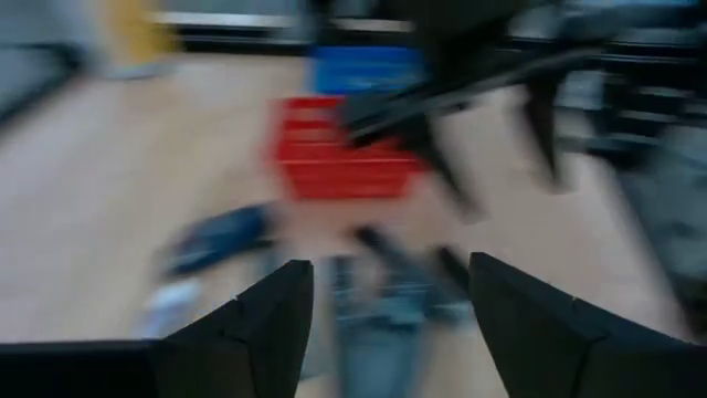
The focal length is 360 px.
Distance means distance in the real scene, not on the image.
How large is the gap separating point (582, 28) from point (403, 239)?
0.199 meters

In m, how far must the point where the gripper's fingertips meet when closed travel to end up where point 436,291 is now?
0.191

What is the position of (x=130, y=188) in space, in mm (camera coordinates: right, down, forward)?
(-237, -16, 374)

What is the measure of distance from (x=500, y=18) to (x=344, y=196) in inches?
8.33

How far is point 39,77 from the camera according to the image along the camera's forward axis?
1.696ft

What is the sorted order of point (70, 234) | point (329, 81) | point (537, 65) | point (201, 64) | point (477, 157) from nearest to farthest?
point (537, 65) → point (70, 234) → point (477, 157) → point (329, 81) → point (201, 64)

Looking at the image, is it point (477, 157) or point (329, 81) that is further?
point (329, 81)

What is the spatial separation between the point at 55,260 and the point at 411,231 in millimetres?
316

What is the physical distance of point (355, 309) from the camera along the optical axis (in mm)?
276

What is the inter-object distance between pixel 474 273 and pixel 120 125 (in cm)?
50.1

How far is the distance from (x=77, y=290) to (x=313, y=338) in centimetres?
20.1

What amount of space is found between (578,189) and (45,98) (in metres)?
0.695

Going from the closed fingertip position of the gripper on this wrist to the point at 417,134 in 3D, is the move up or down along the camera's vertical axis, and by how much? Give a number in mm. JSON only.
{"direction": "up", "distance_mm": 61}

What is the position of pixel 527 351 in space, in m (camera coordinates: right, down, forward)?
(0.037, 0.031, 0.076)

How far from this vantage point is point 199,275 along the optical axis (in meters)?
0.298

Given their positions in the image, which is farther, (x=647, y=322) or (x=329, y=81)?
(x=329, y=81)

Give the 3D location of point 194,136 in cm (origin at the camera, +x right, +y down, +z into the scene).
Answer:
(-19.8, -8.3, 43.6)

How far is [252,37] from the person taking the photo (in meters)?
0.603

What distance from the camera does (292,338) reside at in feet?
0.267

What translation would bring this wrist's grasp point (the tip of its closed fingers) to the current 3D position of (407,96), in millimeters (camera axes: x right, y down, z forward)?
(21, -85, 110)

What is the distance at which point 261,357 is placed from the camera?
64 mm

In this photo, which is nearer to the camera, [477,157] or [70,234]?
[70,234]

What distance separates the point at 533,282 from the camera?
0.275ft

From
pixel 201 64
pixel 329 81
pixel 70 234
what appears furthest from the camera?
pixel 201 64

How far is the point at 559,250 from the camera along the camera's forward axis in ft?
1.027

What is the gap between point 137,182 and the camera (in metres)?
0.379

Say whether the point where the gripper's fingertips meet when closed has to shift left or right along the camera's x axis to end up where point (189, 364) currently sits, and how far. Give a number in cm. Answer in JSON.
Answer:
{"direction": "left", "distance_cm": 3.0}
